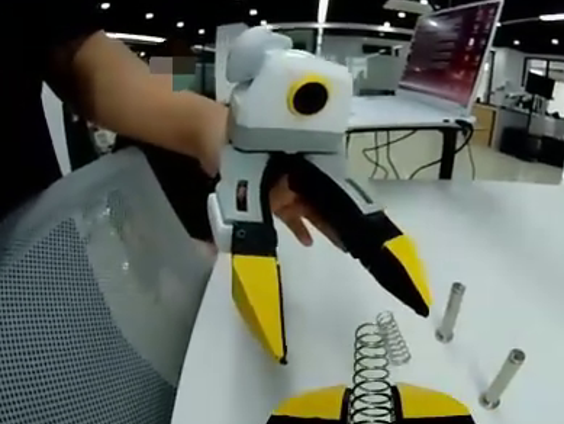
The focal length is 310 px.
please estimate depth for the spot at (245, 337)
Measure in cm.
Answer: 25.8 centimetres
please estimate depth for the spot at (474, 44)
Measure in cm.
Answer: 40.8 centimetres
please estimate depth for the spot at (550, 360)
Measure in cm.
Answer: 16.6 centimetres
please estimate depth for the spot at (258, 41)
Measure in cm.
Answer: 17.8 centimetres
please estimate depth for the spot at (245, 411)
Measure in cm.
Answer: 18.8 centimetres
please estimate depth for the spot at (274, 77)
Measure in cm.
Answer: 16.8 centimetres
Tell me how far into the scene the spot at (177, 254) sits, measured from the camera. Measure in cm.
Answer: 32.8 centimetres
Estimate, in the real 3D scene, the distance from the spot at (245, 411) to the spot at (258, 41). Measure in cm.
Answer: 25.0 centimetres
